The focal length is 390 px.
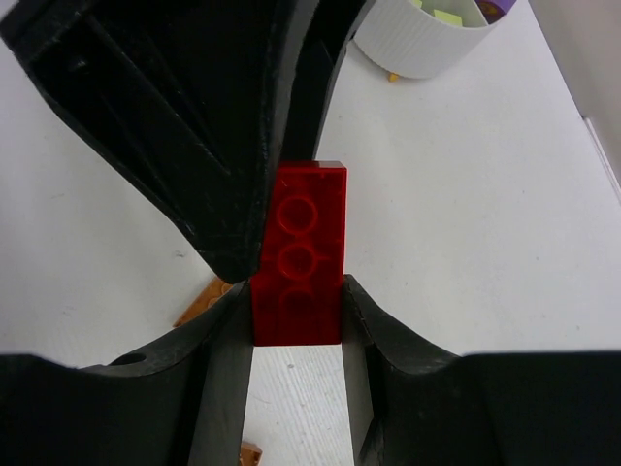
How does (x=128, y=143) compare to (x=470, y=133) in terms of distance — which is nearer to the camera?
(x=128, y=143)

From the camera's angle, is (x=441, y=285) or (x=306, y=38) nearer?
(x=306, y=38)

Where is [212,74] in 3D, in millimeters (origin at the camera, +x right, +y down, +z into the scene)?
(-24, -39, 93)

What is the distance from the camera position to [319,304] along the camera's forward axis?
13.1 cm

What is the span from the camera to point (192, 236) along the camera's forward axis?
0.117 metres

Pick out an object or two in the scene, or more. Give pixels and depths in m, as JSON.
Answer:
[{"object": "red brick", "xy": [297, 252], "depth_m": 0.126}]

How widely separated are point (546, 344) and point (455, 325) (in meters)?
0.112

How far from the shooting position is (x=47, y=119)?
11.78 inches

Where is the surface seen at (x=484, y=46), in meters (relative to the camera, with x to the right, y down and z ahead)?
(0.209, -0.231, 0.462)

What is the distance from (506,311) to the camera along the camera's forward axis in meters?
0.387

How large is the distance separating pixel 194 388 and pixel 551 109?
54.7 cm

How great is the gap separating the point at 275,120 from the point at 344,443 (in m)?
0.295

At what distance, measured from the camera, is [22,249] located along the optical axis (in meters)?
0.275

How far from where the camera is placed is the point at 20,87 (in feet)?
0.979

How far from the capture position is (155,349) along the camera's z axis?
81mm

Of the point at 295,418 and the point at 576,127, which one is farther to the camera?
the point at 576,127

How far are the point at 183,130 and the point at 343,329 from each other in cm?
7.8

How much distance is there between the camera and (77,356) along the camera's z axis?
271 mm
